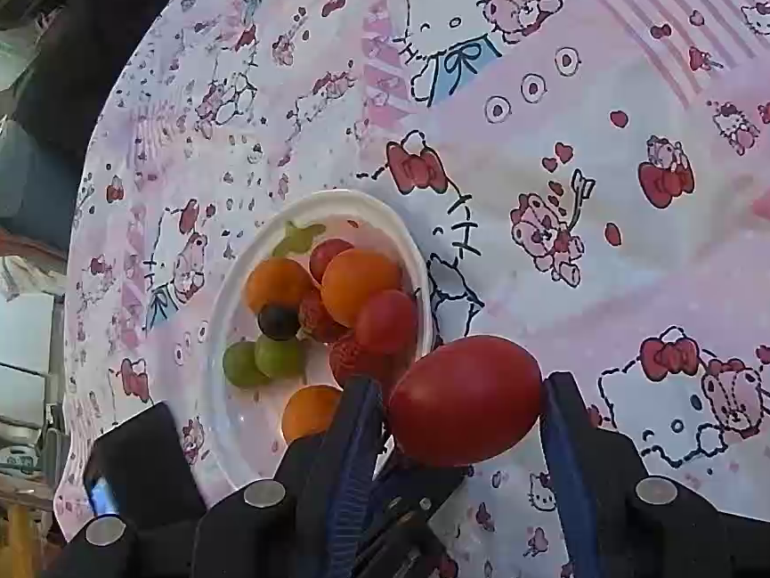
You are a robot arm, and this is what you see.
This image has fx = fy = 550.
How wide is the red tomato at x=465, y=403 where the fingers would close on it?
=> Approximately 3.6 centimetres.
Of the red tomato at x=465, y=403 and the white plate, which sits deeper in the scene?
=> The white plate.
